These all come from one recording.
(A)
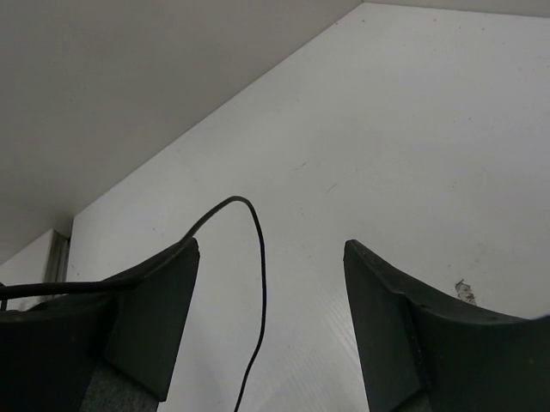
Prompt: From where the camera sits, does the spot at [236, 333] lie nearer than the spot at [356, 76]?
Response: Yes.

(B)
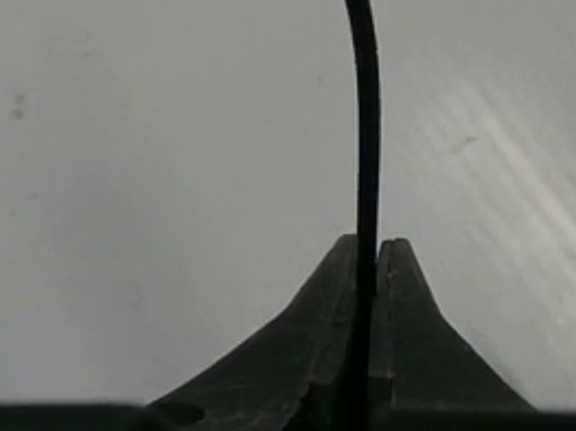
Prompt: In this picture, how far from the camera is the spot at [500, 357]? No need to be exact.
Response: Around 0.18 m.

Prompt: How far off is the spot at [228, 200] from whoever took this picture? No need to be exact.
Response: Around 0.23 m.

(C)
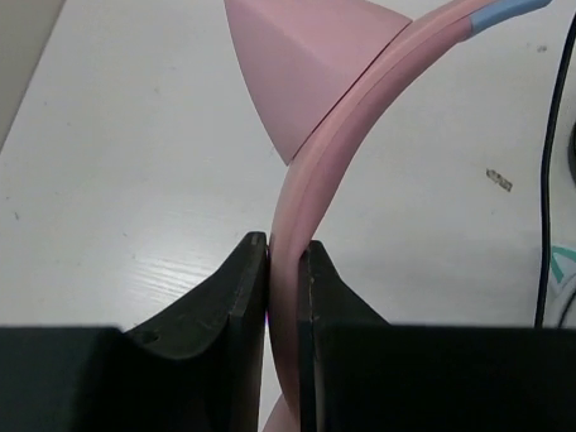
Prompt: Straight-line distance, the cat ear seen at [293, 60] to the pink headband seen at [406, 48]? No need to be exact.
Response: ~0.03 m

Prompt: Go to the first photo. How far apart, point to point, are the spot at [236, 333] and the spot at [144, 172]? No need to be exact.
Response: 0.41 m or so.

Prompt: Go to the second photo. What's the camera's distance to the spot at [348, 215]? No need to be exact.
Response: I'd say 0.21 m.

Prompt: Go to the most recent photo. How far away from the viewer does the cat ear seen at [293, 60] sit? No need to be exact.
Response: Its depth is about 0.12 m.

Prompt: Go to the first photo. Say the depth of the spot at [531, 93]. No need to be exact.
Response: Roughly 0.32 m from the viewpoint.

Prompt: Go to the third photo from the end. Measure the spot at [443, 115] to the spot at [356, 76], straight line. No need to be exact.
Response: roughly 0.17 m

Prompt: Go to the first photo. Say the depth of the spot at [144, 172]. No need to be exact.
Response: Depth: 0.61 m.

